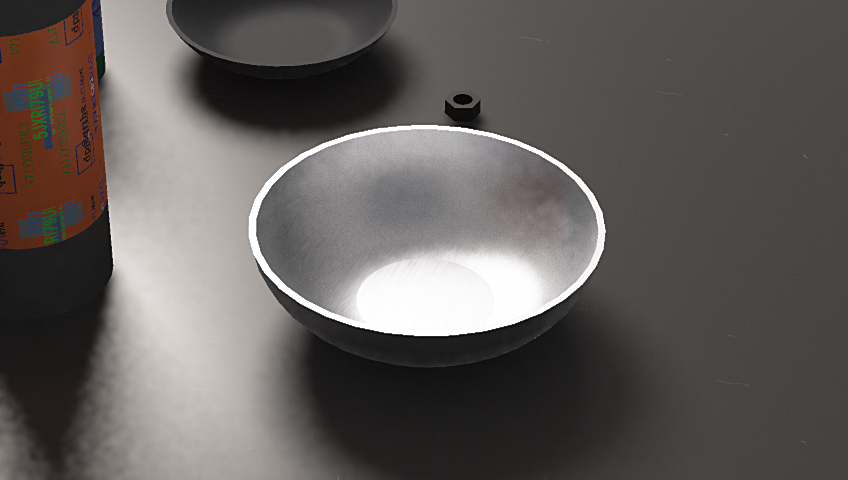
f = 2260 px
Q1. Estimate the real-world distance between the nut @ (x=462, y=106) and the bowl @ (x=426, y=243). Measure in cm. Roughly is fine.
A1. about 12 cm

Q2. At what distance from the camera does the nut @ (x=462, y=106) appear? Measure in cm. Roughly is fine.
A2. about 116 cm

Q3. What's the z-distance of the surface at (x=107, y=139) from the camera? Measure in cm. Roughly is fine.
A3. about 115 cm

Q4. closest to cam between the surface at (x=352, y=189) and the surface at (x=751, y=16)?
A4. the surface at (x=352, y=189)

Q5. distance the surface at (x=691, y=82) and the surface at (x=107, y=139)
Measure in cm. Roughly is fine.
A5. about 31 cm

